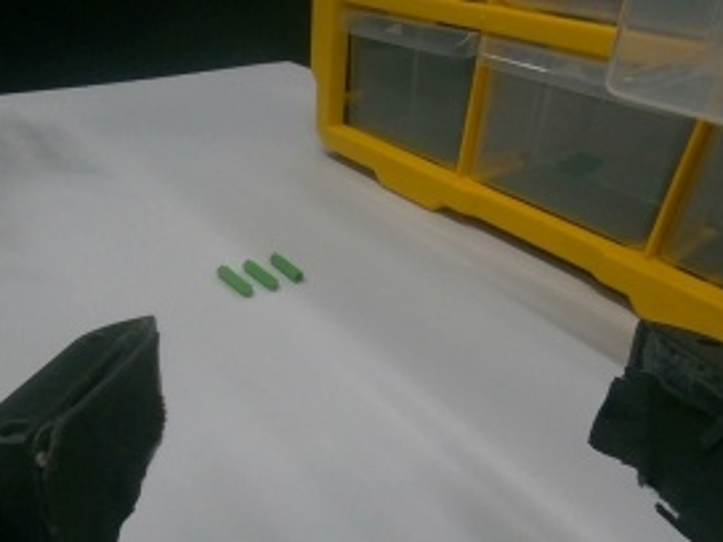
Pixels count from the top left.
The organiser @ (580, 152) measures 10.7 centimetres across.
